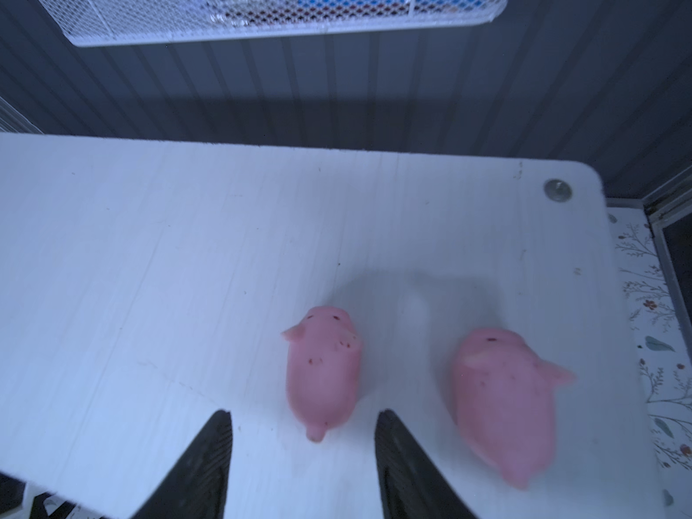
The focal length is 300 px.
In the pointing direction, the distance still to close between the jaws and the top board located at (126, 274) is 9.3 cm.
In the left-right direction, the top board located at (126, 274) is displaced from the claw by 10.4 cm left.
